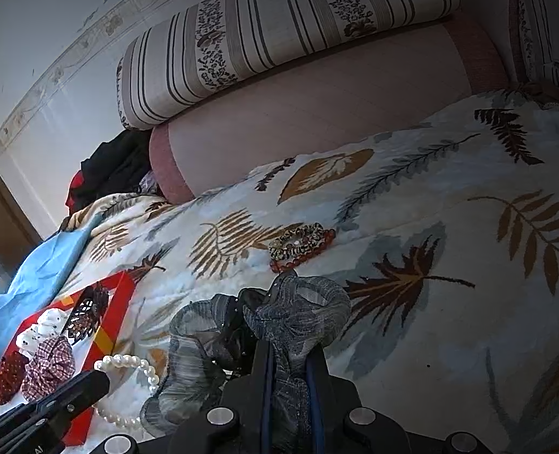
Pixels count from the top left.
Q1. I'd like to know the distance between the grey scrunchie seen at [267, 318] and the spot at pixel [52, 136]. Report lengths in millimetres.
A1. About 1330 millimetres.

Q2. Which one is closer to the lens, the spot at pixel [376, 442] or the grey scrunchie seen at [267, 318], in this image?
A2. The spot at pixel [376, 442].

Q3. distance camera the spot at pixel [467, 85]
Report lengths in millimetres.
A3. About 519 millimetres.

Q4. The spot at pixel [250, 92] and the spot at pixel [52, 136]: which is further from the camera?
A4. The spot at pixel [52, 136].

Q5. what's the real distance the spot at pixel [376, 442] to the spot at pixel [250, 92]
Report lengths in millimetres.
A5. About 655 millimetres.

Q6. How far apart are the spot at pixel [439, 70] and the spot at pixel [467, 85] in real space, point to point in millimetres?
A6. About 60 millimetres.

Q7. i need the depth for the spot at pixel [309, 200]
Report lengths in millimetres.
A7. About 435 millimetres.

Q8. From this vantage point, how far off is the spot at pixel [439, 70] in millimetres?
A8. About 524 millimetres.

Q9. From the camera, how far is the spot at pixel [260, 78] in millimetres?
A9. About 614 millimetres.

